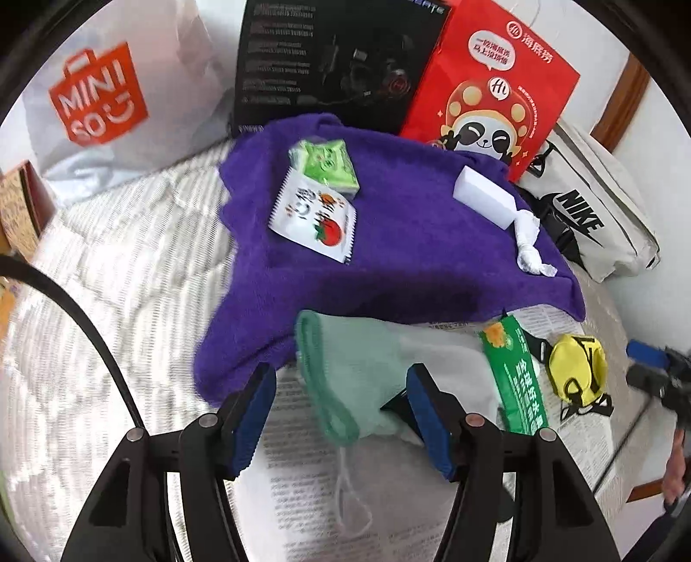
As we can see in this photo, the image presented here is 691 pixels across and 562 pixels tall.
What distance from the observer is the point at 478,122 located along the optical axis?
0.258 m

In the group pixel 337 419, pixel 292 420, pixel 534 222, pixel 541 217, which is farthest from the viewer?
pixel 541 217

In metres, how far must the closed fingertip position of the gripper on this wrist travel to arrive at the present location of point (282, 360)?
0.037

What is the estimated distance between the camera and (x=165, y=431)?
4.34 inches

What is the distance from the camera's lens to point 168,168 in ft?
0.713

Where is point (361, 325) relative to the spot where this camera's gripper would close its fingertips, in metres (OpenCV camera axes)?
(0.011, -0.021, 0.016)

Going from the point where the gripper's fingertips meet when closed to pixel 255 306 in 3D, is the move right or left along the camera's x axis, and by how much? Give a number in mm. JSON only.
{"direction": "left", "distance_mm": 43}

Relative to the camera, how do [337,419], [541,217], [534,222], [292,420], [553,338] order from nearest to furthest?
[337,419] < [292,420] < [553,338] < [534,222] < [541,217]

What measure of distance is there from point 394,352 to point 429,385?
0.051 metres

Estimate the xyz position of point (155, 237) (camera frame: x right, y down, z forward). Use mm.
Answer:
(-150, -50, 172)

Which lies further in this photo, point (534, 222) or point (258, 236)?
point (534, 222)

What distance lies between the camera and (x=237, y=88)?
0.669ft

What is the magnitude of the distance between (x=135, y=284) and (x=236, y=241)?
3.34 inches

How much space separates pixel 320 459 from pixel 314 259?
0.397 ft

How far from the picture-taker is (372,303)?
155 mm

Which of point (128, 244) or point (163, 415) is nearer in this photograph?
point (163, 415)

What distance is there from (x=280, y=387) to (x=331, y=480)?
60 mm

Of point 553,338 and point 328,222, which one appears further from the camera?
point 553,338

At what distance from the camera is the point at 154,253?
0.165m

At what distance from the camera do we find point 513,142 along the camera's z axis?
28.1 centimetres

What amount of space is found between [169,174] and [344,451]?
295 millimetres

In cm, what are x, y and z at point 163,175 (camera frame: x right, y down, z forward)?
(-18.9, -13.2, 21.1)

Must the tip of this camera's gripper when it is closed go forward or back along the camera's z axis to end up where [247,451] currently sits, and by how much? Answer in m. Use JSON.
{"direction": "back", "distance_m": 0.057}

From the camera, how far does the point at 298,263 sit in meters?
0.155

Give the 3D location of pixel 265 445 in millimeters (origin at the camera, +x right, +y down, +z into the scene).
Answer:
(-41, 77, 123)

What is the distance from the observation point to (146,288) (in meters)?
0.150

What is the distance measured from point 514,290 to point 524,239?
0.350 ft
